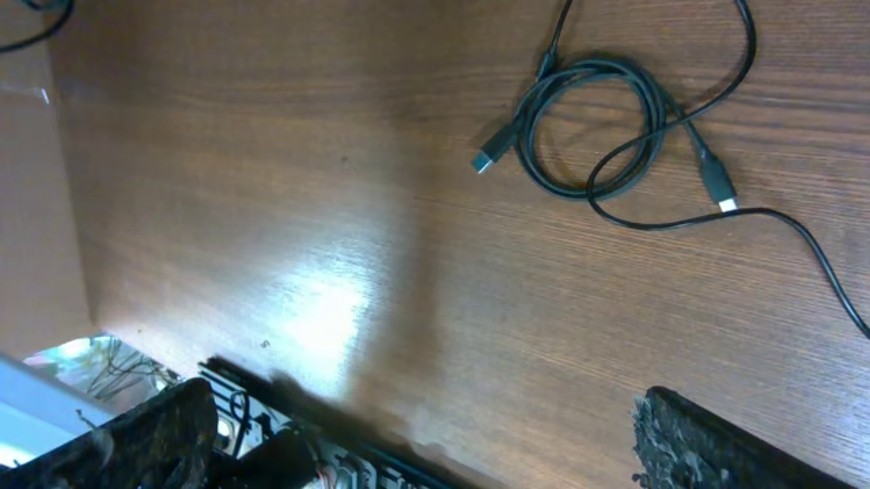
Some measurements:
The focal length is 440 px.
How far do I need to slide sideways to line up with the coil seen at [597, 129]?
10.6 centimetres to the right, roughly.
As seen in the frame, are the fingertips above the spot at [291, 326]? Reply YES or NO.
NO.
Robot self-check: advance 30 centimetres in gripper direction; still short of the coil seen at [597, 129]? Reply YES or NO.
NO
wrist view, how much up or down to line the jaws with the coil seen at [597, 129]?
Roughly 2.1 centimetres up.
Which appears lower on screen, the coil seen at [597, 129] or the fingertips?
In the picture, the fingertips appear lower than the coil seen at [597, 129].
